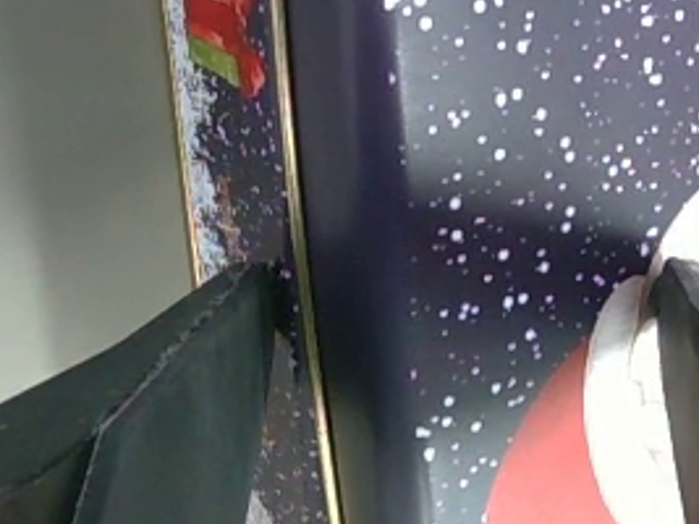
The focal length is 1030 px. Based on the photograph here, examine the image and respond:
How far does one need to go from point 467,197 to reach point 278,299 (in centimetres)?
3.3

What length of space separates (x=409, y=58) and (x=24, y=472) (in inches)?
2.29

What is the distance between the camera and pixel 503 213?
125 mm

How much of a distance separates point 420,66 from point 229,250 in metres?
0.051

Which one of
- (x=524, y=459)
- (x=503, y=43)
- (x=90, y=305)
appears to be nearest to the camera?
(x=503, y=43)

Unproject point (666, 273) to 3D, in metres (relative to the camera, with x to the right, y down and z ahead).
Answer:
(0.045, 0.002, 0.143)

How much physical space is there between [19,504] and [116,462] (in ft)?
0.058

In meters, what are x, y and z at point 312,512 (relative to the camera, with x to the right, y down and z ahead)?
(-0.005, 0.035, 0.150)

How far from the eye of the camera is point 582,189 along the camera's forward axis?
130mm

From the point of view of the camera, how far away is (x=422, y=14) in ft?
0.363

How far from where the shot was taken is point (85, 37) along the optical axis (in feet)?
0.508

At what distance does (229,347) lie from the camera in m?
0.126

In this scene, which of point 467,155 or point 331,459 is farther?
point 331,459

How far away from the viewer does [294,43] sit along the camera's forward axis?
118mm

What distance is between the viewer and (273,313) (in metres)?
0.144

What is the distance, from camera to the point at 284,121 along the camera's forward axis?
124mm

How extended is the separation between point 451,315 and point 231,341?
0.027m

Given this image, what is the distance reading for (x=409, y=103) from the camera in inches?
4.47

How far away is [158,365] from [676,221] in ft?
0.247

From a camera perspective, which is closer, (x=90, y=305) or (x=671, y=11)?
(x=671, y=11)

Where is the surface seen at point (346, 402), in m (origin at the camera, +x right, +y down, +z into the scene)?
(0.000, 0.017, 0.132)

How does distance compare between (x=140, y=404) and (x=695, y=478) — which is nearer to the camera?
(x=140, y=404)

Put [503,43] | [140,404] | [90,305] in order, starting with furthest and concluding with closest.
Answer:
[90,305], [503,43], [140,404]
